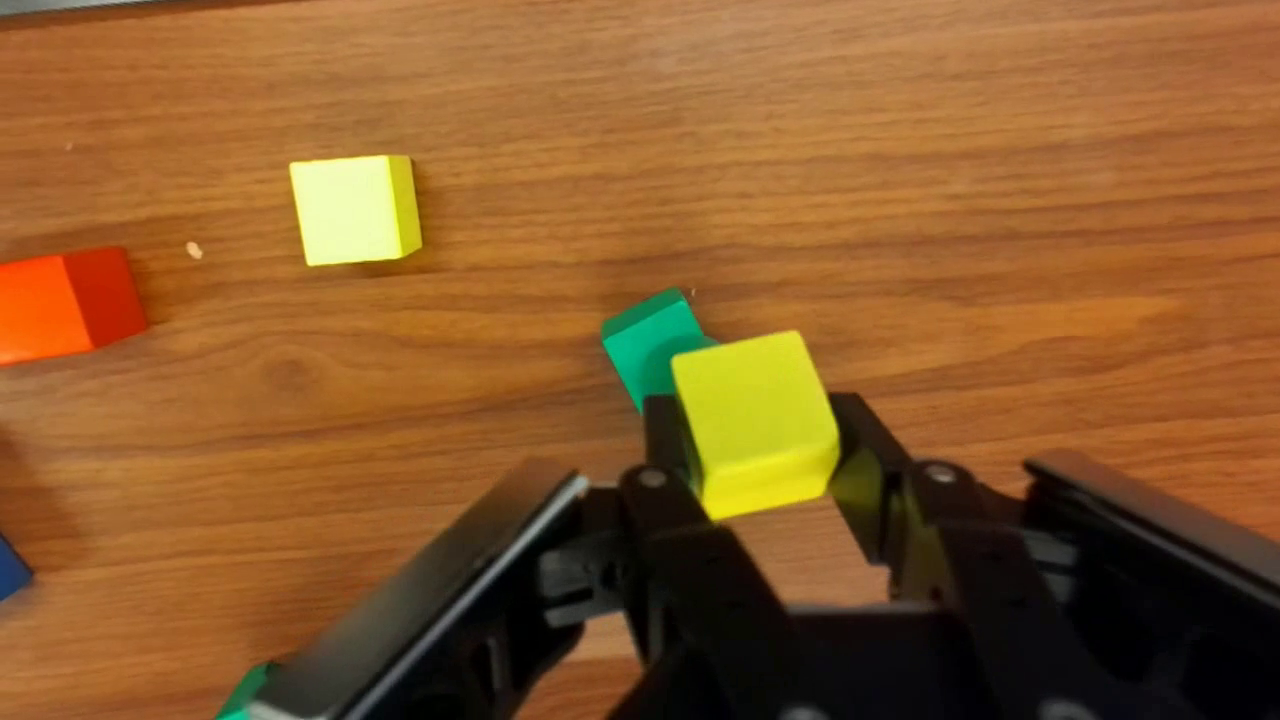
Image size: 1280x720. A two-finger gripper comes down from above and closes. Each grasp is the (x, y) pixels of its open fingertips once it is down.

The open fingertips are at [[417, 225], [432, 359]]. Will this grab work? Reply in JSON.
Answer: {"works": false, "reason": "finger_hits_object"}

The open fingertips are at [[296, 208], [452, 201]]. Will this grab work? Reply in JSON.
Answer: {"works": true}

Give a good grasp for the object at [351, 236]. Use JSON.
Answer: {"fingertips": [[353, 109], [395, 298]]}

